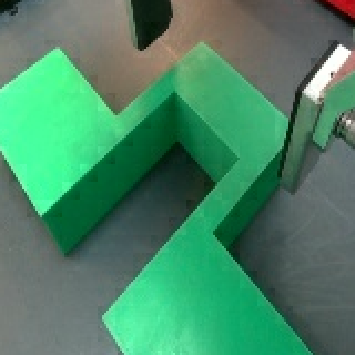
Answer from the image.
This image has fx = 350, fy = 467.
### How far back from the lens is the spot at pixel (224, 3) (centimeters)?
roughly 23.4 cm

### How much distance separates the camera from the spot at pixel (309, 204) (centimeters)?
roughly 16.8 cm

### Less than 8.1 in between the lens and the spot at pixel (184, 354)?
yes

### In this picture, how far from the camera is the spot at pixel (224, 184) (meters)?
roughly 0.140 m

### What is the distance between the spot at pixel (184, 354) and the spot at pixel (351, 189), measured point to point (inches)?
roughly 4.3 in

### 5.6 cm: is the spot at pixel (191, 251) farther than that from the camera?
yes

